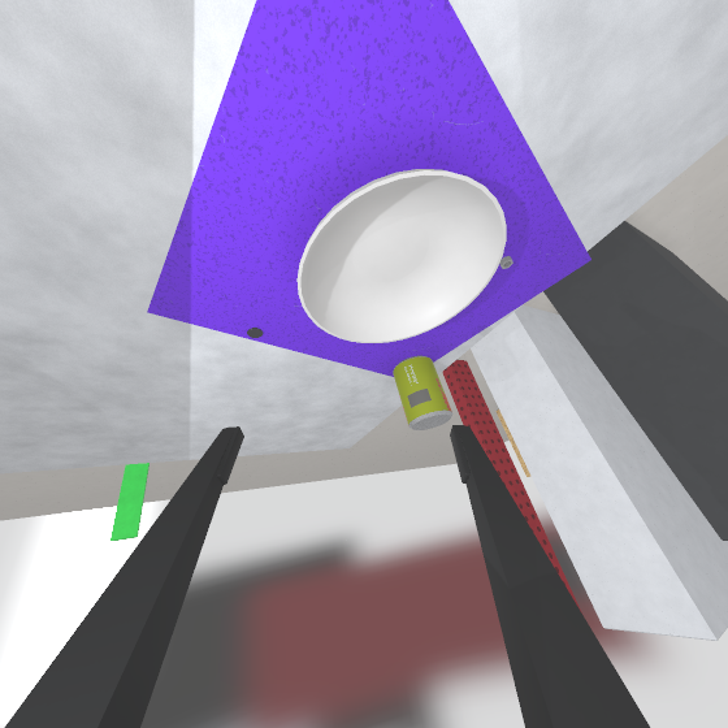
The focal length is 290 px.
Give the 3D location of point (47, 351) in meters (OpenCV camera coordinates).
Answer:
(-0.353, -0.014, 0.326)

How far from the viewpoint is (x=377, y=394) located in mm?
609

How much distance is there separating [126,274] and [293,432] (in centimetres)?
49.2

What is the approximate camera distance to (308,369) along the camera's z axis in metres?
0.471

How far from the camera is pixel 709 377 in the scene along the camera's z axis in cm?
97.5

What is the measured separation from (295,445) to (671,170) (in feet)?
2.632

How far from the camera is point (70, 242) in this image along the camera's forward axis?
234mm

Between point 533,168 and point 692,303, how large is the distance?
4.110ft

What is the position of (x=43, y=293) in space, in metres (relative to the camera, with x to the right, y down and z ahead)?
(-0.291, -0.064, 0.266)

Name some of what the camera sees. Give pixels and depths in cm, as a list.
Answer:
- coin (255, 333): 36.7 cm
- nut (506, 263): 35.4 cm
- bowl (401, 255): 30.8 cm
- can (421, 393): 46.5 cm

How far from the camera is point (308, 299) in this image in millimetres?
288

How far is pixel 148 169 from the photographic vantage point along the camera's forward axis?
0.204 meters

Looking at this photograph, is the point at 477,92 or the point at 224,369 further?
the point at 224,369

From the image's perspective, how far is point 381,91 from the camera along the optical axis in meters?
0.194

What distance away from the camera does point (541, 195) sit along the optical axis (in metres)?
0.286

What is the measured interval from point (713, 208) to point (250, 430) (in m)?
2.100

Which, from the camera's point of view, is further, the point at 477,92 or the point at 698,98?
the point at 698,98

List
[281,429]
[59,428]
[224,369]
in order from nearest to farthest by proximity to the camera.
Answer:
[224,369] < [59,428] < [281,429]
